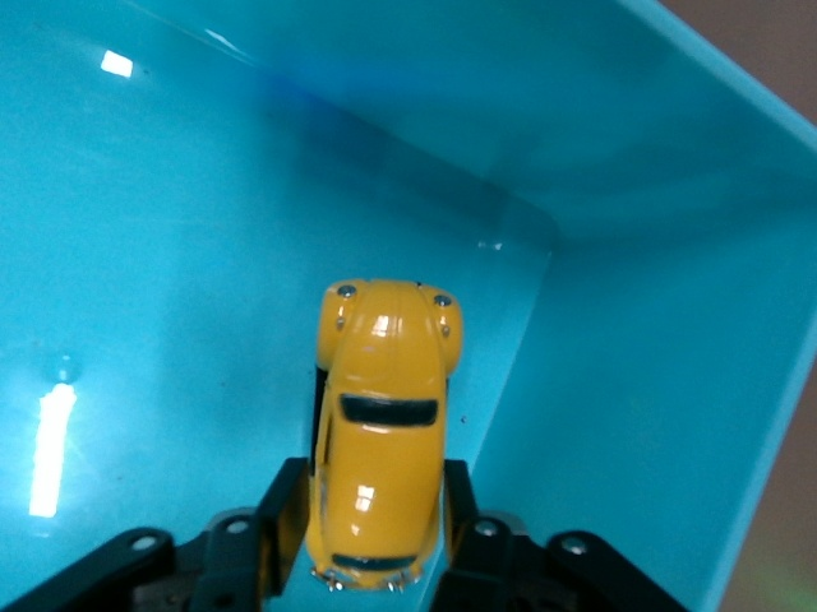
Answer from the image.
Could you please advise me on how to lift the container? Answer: Hold opposite sides and keep it level.
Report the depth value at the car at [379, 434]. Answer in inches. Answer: About 5.7 inches
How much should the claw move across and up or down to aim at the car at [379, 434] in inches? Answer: Right by 0.1 inches; up by 1.0 inches
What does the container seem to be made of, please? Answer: It seems to be made of smooth, shiny plastic.
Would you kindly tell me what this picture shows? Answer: A yellow toy car sits between two black gripper fingers inside a blue bin with light reflecting off its bottom.
